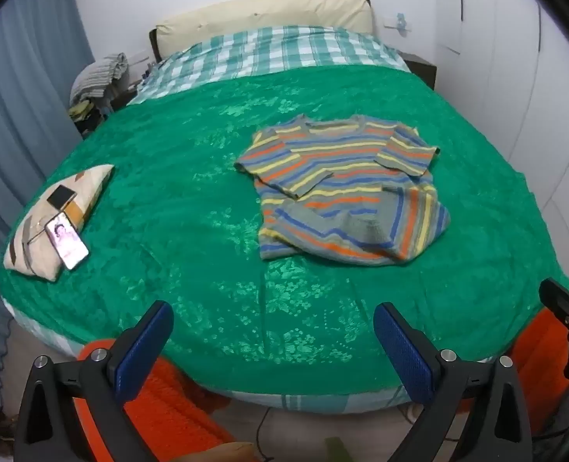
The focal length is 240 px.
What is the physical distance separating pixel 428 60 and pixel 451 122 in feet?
4.94

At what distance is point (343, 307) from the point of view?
294 millimetres

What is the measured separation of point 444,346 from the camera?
24.6cm

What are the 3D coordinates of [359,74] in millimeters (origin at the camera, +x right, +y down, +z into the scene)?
(336, -684, 844)

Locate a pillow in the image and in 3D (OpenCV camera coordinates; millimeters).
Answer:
(92,183), at (-521, -134, 487)

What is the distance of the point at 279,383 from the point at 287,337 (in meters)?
0.07

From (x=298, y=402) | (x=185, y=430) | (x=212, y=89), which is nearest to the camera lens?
(x=185, y=430)

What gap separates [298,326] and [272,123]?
517 millimetres

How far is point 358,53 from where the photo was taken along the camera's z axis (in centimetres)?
106.0

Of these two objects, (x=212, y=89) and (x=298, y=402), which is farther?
(x=212, y=89)

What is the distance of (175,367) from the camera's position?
272 mm

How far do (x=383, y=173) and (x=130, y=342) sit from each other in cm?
47.2

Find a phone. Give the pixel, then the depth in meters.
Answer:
(67, 241), 0.376 meters

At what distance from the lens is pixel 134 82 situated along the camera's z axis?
5.194 feet

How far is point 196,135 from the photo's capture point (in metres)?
0.62

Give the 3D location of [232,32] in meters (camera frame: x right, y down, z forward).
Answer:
(-0.334, -1.374, 1.199)

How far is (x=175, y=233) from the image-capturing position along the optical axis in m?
0.40

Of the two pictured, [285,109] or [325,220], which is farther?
[285,109]

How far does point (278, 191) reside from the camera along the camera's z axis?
1.412 feet
